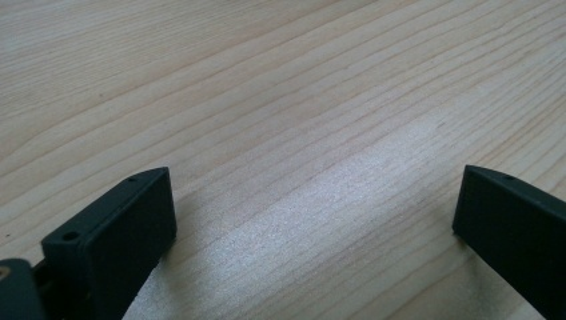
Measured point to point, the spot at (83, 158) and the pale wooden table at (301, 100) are 4.6 in apart.
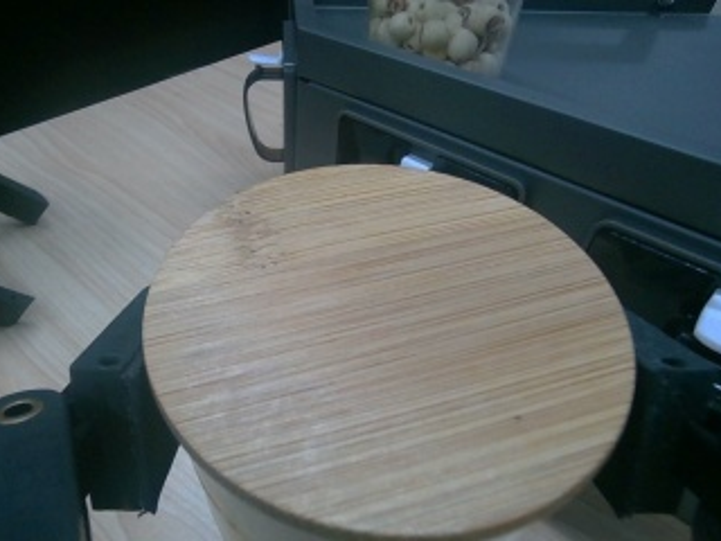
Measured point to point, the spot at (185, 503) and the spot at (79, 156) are 10.3 in apart.
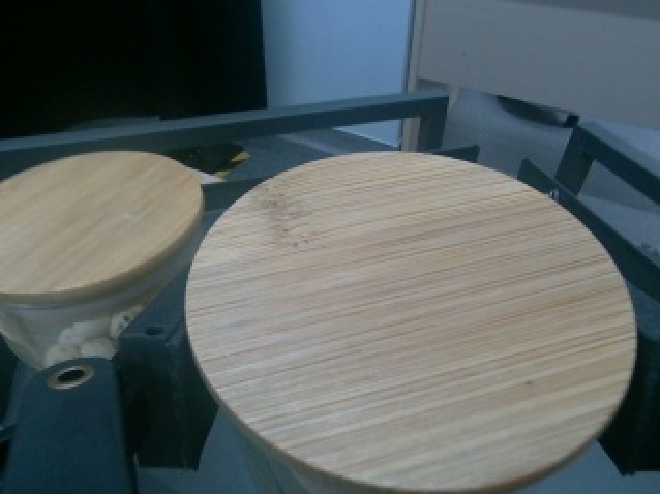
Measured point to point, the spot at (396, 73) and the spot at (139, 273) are 59.6 in apart.
